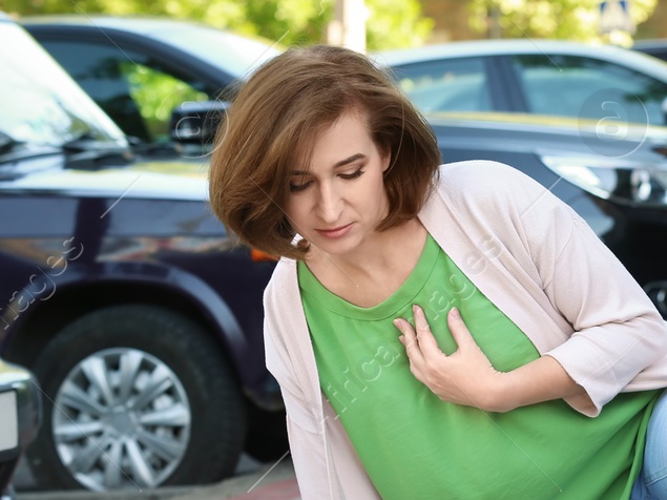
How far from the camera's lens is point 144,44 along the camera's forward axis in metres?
9.34

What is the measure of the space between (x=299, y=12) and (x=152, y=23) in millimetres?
15491

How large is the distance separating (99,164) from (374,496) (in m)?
4.24

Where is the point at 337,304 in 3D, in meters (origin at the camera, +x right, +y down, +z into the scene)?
(0.01, 0.10, 3.86)

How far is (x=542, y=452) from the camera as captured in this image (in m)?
3.72

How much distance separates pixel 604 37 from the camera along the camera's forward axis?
26029 mm

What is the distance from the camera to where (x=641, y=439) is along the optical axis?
12.4 feet

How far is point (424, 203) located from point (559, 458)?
0.53m

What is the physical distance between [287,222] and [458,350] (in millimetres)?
389

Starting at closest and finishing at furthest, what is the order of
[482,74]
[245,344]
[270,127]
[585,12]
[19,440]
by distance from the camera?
[270,127]
[19,440]
[245,344]
[482,74]
[585,12]

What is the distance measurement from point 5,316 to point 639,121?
219 inches

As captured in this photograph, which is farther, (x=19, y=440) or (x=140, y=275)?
(x=140, y=275)

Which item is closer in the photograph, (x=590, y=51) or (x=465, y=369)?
(x=465, y=369)

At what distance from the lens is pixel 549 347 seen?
3.72m

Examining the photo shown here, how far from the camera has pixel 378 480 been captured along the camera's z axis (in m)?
3.85

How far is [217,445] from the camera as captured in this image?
7.61 meters

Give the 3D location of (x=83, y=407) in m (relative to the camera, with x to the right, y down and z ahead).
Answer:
(-0.94, 0.59, 7.75)

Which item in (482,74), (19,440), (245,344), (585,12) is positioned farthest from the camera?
(585,12)

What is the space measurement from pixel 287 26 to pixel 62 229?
17.1 metres

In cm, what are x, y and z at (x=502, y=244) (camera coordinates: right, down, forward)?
(31, -1, 377)

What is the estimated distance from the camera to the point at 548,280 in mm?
3714

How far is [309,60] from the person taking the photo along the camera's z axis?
3.64m

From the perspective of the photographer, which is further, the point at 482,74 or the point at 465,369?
the point at 482,74
